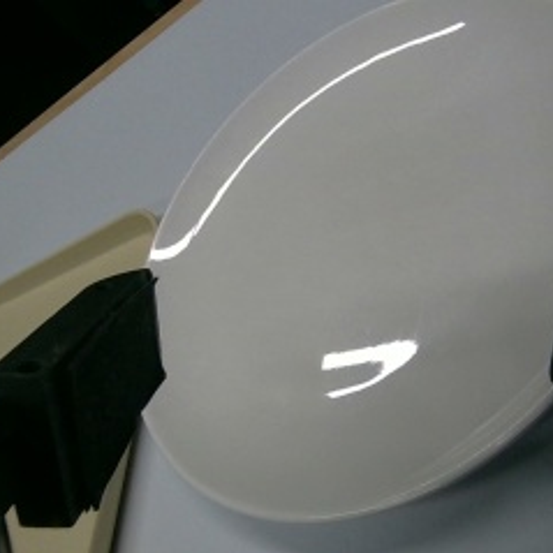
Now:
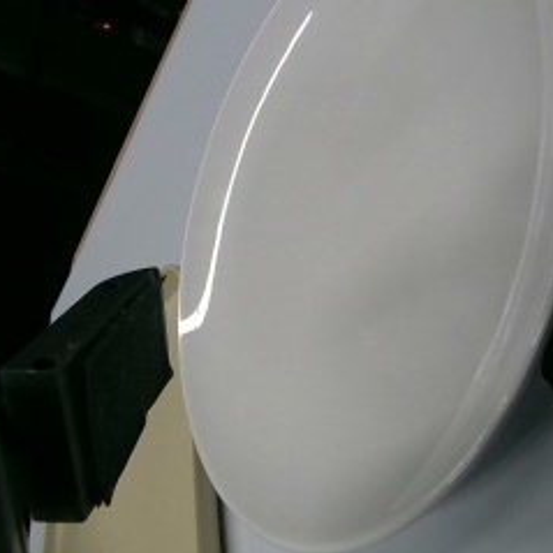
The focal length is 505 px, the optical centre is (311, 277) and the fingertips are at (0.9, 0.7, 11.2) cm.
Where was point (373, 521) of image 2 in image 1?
[356, 503]
